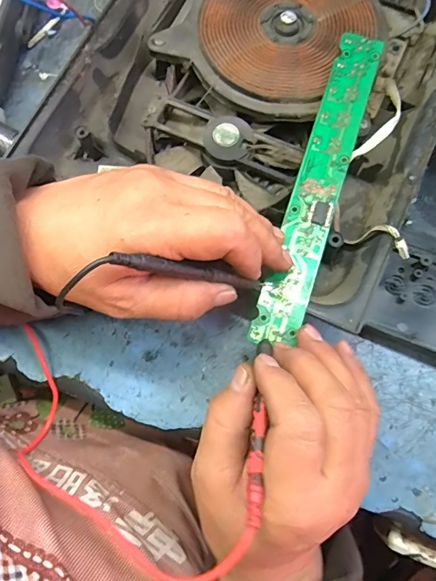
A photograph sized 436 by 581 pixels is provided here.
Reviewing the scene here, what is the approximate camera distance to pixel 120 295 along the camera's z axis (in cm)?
23.2

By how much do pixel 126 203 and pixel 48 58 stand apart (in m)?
0.279

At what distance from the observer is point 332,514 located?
212 millimetres

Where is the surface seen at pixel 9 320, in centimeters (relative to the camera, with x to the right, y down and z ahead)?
(-12.4, 1.8, 26.4)

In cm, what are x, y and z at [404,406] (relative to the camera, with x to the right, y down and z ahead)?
(13.1, 8.2, 31.2)

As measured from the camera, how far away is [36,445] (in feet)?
1.029

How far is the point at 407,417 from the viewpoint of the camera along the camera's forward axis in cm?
31.0

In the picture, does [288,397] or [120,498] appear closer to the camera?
[288,397]

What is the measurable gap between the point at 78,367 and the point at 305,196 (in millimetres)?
200

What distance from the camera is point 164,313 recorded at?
0.784ft

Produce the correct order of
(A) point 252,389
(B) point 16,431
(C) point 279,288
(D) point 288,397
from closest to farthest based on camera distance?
(D) point 288,397 → (A) point 252,389 → (C) point 279,288 → (B) point 16,431

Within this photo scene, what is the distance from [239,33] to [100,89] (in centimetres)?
11.9

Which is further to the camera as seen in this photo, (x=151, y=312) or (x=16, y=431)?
(x=16, y=431)

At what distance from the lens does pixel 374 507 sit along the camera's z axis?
11.59 inches

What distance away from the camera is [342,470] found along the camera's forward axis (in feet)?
0.706

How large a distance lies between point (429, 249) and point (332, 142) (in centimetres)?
10.9

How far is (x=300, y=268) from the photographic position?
0.289 meters

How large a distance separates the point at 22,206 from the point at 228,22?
8.70 inches

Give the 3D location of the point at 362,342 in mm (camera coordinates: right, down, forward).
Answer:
(106, 38, 326)

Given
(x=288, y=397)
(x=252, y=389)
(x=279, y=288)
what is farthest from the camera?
(x=279, y=288)

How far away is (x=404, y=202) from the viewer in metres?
0.307

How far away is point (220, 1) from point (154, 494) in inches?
14.86

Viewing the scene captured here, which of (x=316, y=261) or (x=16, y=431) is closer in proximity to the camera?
(x=316, y=261)
